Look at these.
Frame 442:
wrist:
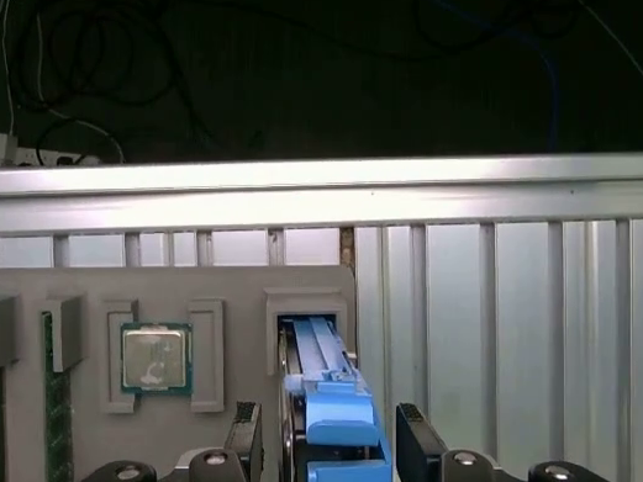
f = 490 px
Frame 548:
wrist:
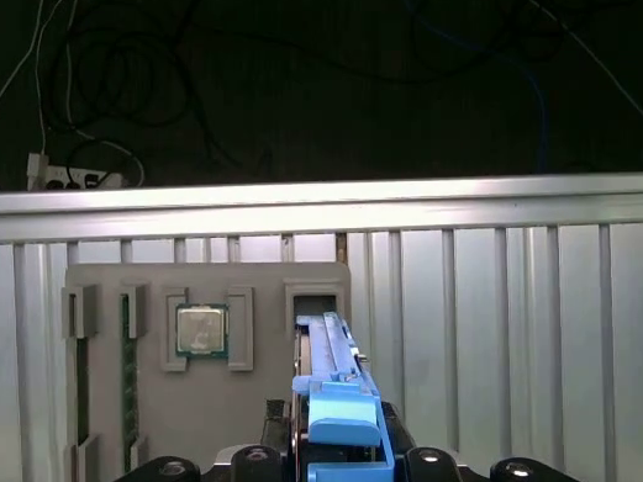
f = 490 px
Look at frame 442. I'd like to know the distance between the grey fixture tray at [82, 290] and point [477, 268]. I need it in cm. 21.9 centimetres
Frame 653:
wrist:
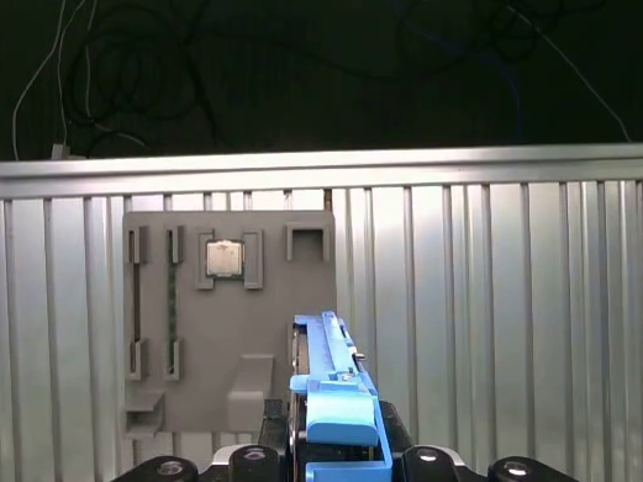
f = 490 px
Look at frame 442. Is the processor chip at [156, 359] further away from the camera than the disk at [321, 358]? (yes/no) Yes
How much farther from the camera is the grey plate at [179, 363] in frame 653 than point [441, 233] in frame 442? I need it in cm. 17.8 centimetres
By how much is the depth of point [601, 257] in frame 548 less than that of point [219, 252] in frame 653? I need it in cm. 8.5 centimetres
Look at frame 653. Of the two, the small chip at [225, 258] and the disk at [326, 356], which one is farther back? The small chip
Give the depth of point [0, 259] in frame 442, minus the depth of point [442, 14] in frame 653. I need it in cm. -107.5 centimetres
